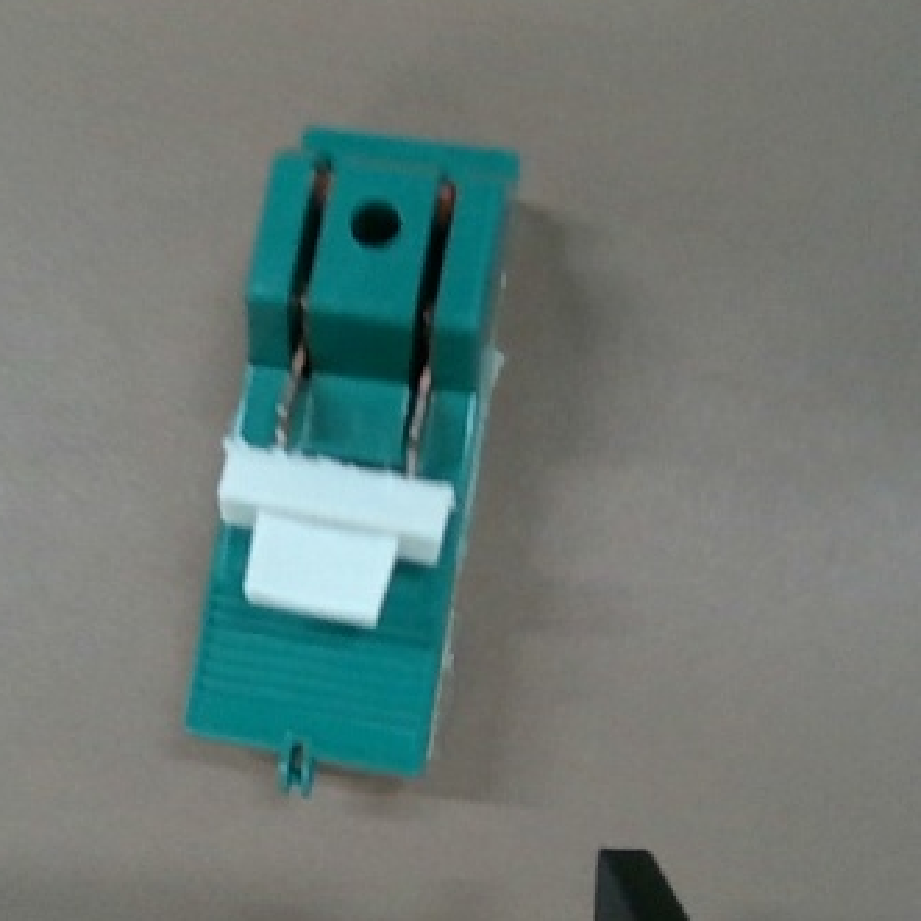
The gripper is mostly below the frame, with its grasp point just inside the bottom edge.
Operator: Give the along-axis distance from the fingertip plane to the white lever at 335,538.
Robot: The white lever at 335,538: 1.9 centimeters.
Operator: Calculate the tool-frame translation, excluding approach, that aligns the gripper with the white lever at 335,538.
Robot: Go 0.8 centimeters to the right and 5.5 centimeters up.
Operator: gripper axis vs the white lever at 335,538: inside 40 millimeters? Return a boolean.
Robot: False
